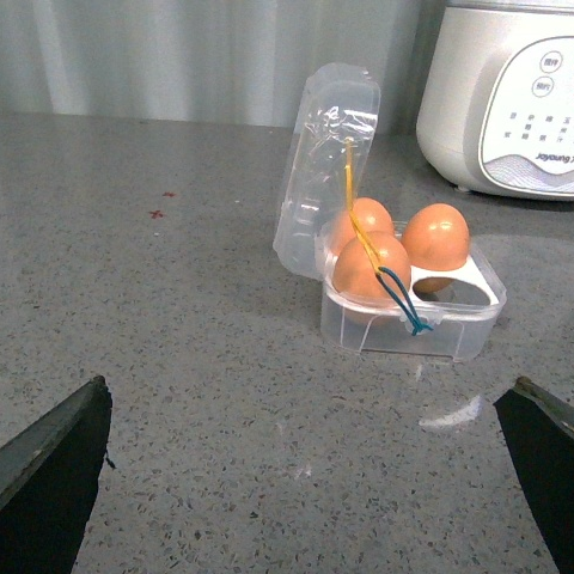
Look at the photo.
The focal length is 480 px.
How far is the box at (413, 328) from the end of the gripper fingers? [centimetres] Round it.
16 centimetres
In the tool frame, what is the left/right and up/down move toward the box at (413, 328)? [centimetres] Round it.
right by 7 centimetres / down by 7 centimetres
